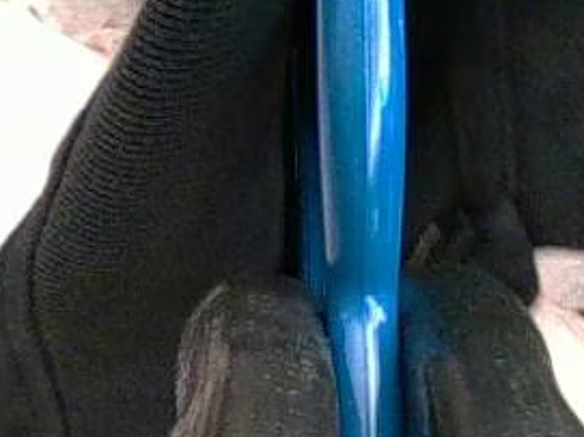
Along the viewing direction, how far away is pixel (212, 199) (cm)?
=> 11.7 cm.
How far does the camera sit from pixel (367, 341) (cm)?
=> 8.4 cm.
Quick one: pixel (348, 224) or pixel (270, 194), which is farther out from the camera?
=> Pixel (270, 194).
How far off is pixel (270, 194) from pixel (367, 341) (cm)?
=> 4.0 cm.
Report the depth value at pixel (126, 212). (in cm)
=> 11.6 cm.
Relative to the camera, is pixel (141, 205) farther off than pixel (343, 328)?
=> Yes.
